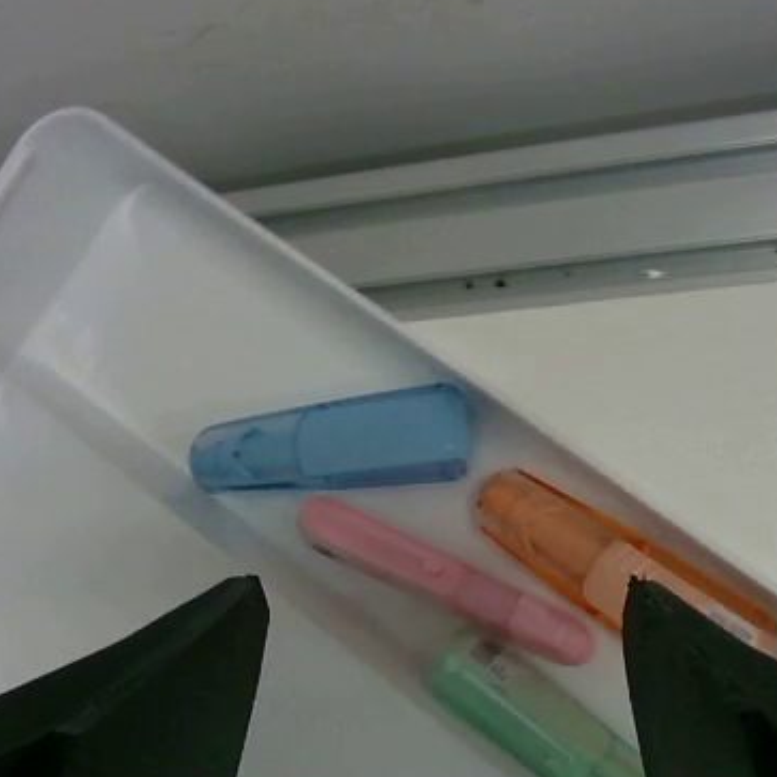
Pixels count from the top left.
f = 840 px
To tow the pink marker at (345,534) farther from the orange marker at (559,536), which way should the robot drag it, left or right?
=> left
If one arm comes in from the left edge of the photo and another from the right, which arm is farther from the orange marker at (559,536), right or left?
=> left
